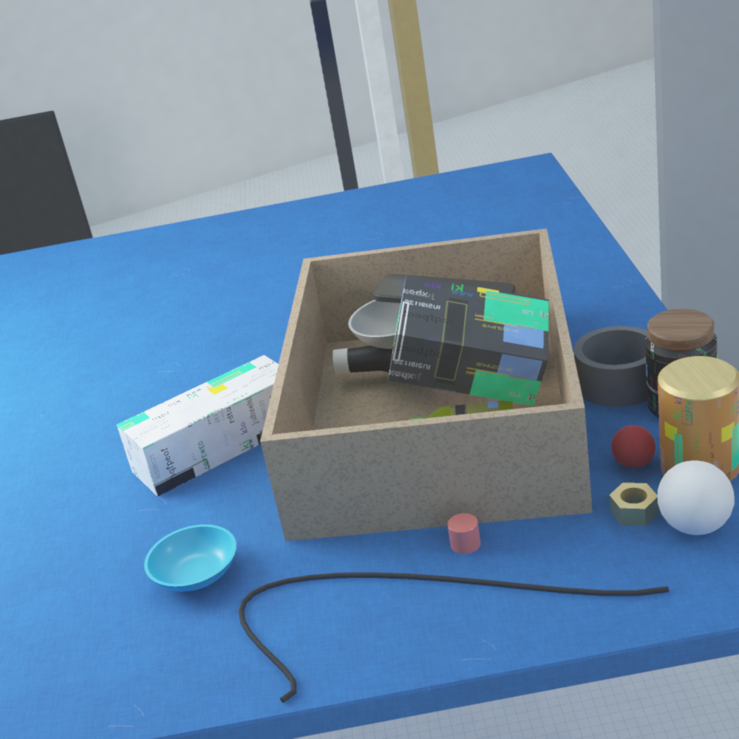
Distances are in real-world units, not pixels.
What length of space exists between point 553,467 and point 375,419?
278 millimetres

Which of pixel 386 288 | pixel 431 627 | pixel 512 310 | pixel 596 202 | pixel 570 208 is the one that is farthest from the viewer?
pixel 596 202

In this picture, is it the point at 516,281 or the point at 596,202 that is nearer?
the point at 516,281

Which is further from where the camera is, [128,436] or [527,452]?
[128,436]

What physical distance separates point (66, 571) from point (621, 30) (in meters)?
4.471

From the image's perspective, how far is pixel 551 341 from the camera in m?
1.328

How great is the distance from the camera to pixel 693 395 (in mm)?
1015

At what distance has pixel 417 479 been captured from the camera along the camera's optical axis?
3.463ft

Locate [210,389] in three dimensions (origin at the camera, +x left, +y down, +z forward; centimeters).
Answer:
(17.9, 2.2, 125.4)

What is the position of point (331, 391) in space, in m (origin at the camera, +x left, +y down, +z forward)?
(0.045, 0.026, 1.329)

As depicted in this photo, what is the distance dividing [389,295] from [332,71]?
1134 mm

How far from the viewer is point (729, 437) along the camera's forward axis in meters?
1.038

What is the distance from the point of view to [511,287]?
4.237 feet

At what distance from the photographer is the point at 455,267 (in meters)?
1.370

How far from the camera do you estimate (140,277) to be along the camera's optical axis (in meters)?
1.718

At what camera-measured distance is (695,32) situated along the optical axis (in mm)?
2333

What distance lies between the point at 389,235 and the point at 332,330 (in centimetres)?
33.1
